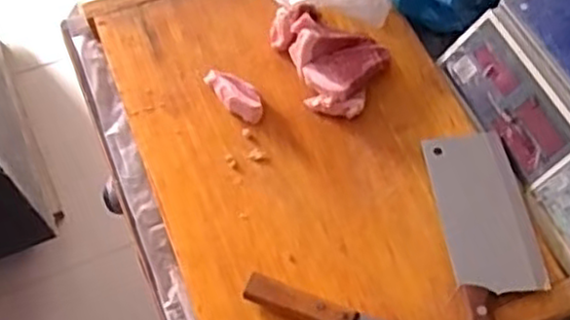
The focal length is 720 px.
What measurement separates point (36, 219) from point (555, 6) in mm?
1179

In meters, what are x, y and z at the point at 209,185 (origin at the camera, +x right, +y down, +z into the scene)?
(-0.082, 0.028, 0.802)

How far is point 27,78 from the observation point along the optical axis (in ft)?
7.362

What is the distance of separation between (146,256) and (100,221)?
3.662 feet

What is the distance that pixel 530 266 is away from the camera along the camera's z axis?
69.9 centimetres

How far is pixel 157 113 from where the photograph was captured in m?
0.874

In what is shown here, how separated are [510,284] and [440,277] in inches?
2.69

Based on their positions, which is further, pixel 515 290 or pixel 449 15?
pixel 449 15

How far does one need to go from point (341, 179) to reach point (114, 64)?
329 mm

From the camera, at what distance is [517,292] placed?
698mm

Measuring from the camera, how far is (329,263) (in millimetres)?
742

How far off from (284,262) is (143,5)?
1.387 ft

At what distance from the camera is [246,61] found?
909mm

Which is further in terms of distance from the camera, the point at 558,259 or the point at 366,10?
the point at 366,10

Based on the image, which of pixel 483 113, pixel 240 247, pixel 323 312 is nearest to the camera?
pixel 323 312

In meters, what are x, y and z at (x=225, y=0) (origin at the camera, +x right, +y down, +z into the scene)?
(-0.077, -0.211, 0.972)

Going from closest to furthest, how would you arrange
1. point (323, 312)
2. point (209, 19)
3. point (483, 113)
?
point (323, 312)
point (483, 113)
point (209, 19)

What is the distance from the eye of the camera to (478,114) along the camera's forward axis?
2.757 ft

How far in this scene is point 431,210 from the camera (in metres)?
0.755

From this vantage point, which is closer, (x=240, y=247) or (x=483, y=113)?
(x=240, y=247)

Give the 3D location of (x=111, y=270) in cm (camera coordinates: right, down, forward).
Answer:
(-43.1, 27.8, 182.9)

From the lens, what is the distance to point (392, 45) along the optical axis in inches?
35.37

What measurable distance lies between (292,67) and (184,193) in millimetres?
210
